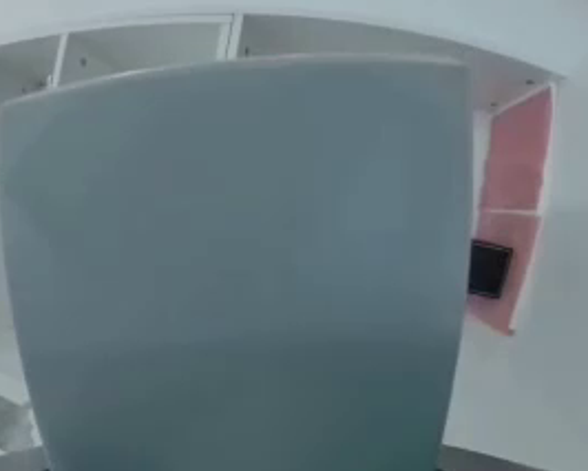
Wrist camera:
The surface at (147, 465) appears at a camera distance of 0.05 meters.
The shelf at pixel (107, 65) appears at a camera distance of 0.61 meters.
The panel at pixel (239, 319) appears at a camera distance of 0.05 meters.
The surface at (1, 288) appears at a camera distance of 0.69 meters.
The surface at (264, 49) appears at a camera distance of 0.57 meters.
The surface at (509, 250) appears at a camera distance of 0.52 meters.
